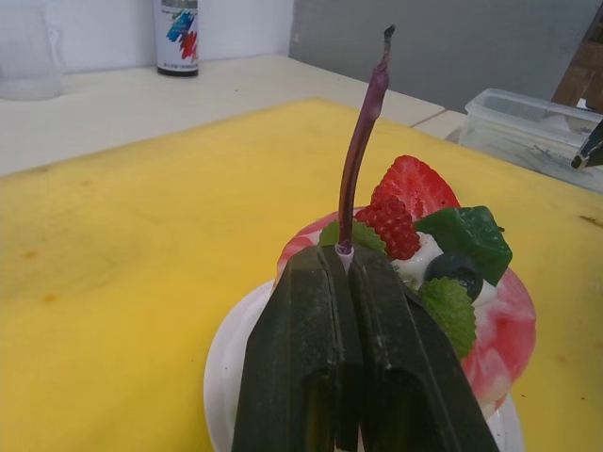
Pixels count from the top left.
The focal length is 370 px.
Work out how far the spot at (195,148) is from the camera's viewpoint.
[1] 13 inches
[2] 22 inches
[1]

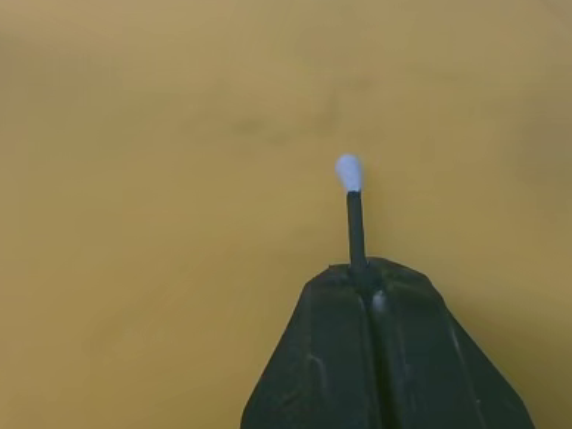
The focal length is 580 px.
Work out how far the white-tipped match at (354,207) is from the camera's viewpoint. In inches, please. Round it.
5 inches

